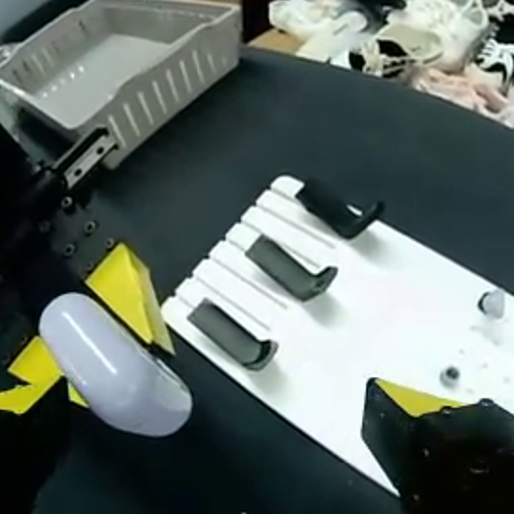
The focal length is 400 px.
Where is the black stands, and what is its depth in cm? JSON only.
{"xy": [285, 266], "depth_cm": 26.8}
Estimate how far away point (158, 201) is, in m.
0.376
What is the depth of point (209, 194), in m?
0.365
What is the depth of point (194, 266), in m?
0.326
